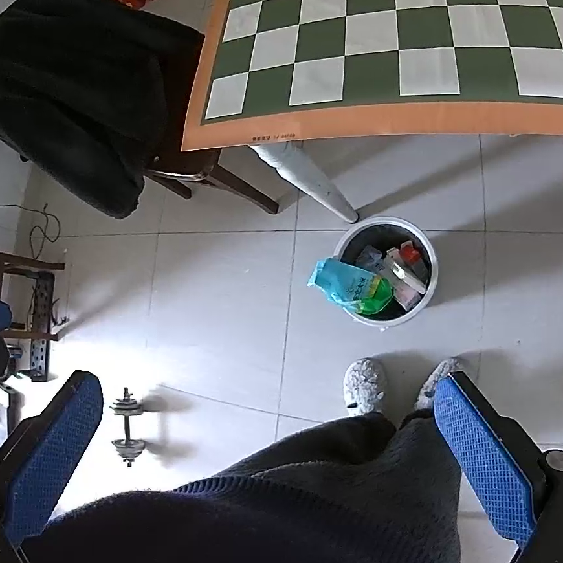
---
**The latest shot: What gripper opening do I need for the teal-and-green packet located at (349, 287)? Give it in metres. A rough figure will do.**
0.10 m.

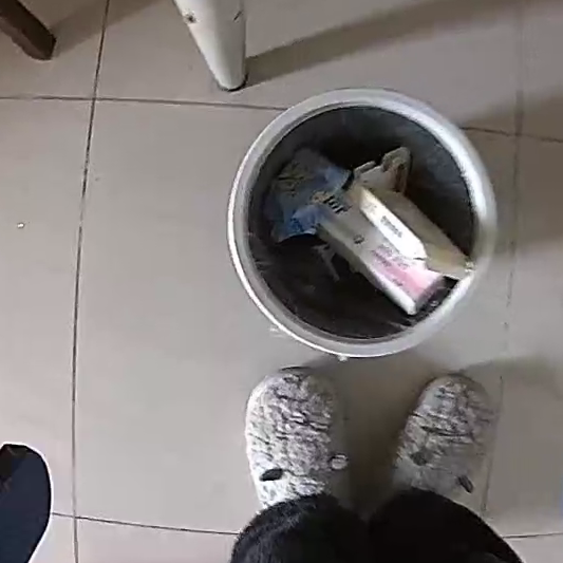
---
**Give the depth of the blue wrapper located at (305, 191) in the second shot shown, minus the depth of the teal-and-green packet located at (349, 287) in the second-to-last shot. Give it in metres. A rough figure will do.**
-0.23 m.

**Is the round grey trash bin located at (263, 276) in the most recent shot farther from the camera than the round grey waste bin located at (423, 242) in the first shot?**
No.

